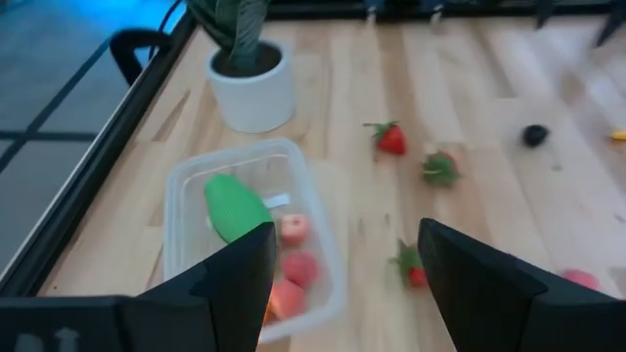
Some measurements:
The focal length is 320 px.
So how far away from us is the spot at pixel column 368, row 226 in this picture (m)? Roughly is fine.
Roughly 0.30m.

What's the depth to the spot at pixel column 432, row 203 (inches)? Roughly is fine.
Estimated at 12in.

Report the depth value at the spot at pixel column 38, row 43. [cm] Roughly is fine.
It's roughly 222cm from the lens.

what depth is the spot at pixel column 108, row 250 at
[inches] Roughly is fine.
About 12in from the camera.

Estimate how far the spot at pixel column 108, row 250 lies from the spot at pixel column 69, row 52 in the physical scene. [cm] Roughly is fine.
My estimate is 253cm.

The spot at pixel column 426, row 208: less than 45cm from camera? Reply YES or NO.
YES

